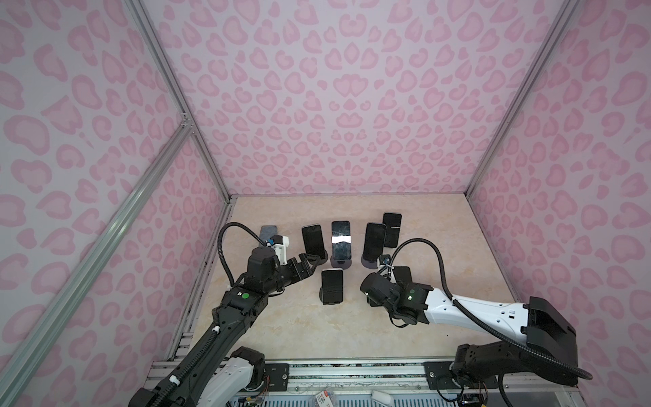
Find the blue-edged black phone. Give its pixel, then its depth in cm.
(374, 245), 91.6 cm
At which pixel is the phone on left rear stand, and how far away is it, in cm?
(313, 236), 91.3 cm
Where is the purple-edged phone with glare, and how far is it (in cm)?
(341, 238), 94.2 cm
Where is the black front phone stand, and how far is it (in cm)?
(325, 303), 86.0 cm
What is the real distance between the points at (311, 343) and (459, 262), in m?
0.637
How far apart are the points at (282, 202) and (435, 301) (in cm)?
85.2
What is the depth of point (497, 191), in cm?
107.5
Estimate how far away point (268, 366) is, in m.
0.760
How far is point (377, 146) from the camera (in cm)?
107.1
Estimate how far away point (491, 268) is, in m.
0.982
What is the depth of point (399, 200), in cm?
122.0
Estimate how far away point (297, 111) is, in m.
0.952
